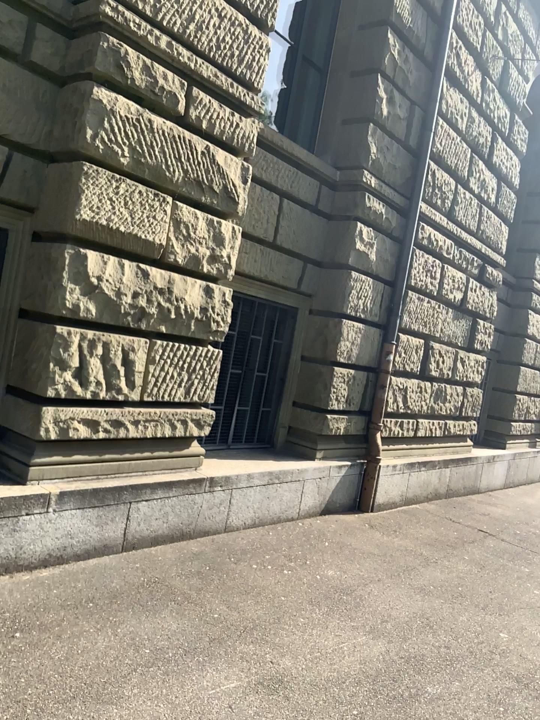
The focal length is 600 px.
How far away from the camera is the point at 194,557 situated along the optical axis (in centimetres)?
434

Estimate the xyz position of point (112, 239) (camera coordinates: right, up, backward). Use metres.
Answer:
(-1.03, 0.74, -3.95)

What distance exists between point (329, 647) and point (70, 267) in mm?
2780

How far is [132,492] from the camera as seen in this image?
13.9 ft

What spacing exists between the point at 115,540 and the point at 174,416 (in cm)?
98

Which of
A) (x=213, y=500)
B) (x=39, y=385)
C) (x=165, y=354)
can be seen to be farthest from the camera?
(x=213, y=500)

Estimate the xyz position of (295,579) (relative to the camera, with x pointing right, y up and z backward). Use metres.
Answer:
(0.19, -1.65, -4.37)

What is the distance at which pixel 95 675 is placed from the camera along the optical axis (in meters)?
2.74

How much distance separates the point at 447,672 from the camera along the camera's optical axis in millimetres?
3484

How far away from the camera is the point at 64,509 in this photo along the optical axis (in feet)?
12.5

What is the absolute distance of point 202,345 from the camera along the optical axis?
188 inches

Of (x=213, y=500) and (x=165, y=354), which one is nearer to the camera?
(x=165, y=354)

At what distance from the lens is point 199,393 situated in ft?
15.8

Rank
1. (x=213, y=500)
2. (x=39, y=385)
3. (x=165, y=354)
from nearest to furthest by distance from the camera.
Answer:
(x=39, y=385) < (x=165, y=354) < (x=213, y=500)

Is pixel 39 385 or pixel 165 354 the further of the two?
pixel 165 354

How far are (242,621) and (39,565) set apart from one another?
4.27 ft

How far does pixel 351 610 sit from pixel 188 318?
237cm

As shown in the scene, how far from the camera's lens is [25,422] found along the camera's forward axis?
12.7ft

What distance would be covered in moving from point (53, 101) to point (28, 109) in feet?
0.59

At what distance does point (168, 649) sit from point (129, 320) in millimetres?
2093

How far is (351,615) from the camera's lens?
13.1 ft

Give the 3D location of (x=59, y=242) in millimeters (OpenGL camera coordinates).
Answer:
(-1346, 707, -3865)
